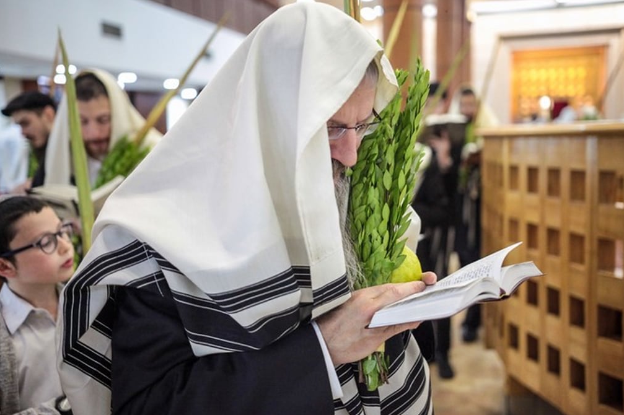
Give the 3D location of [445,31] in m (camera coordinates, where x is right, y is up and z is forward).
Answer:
(2.24, 2.96, 9.39)

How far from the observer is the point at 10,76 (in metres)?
6.05

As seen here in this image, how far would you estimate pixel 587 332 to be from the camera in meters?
2.35

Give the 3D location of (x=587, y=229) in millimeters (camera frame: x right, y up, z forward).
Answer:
(1152, -92, 2343)

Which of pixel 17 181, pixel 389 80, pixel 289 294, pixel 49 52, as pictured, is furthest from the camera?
pixel 49 52

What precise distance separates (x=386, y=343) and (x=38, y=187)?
5.51 ft

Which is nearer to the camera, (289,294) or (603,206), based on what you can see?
(289,294)

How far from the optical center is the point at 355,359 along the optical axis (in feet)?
3.44

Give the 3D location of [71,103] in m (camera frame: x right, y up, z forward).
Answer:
(-0.73, 0.31, 1.72)

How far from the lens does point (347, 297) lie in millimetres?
1010

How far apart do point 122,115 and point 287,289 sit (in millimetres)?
2069

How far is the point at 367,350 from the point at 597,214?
1665mm

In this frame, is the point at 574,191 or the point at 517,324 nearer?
the point at 574,191

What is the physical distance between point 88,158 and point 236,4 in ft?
25.5

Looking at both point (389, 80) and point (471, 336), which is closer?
point (389, 80)

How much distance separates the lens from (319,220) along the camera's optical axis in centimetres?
94

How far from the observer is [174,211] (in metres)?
1.02

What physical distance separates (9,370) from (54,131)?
5.50 ft

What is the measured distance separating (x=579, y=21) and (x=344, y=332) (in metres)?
14.7

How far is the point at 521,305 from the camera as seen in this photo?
9.56 ft

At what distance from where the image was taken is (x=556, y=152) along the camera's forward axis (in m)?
2.54

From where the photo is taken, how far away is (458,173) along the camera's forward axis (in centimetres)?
429

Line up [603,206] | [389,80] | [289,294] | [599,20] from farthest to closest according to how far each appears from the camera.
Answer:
[599,20] > [603,206] > [389,80] > [289,294]
